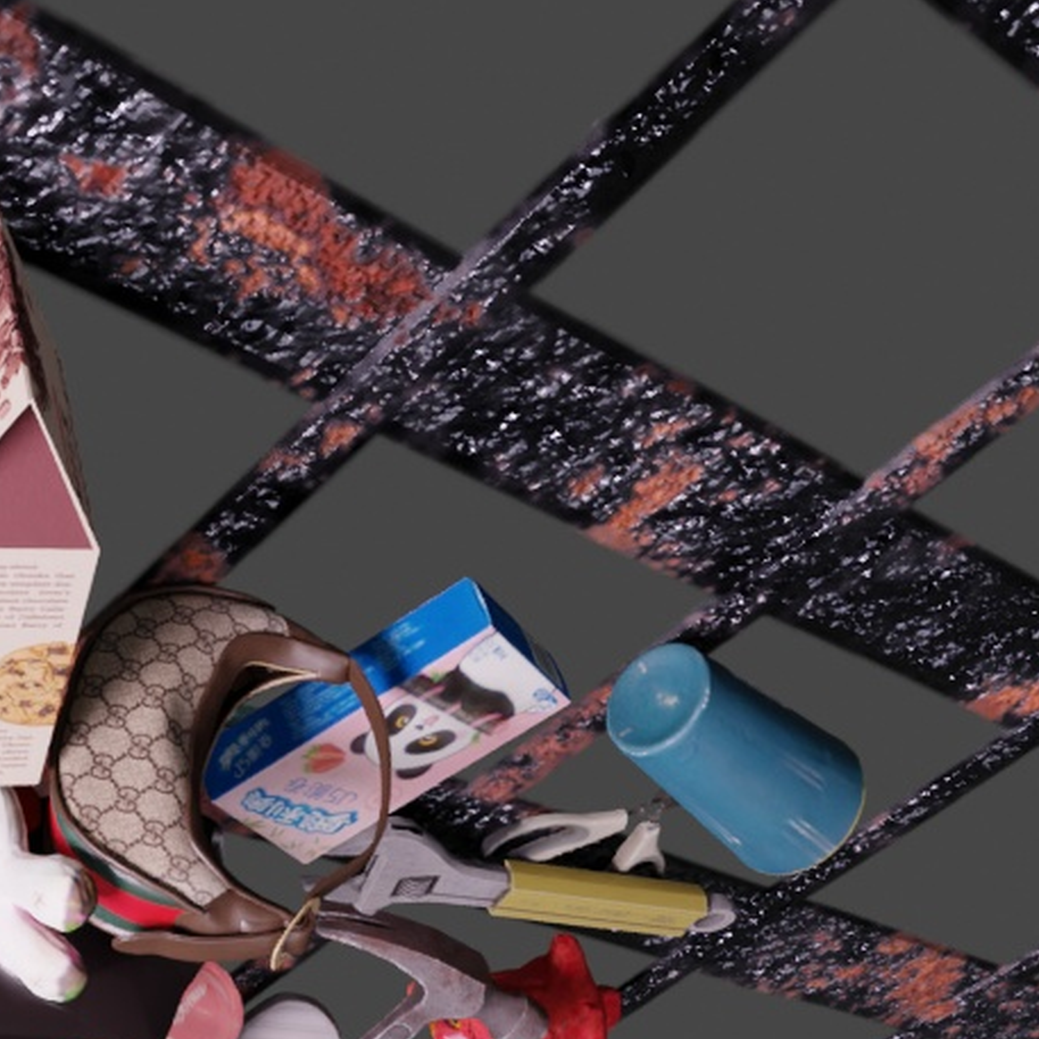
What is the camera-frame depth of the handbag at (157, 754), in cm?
85.2
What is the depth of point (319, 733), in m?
0.94
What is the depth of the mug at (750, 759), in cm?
100.1
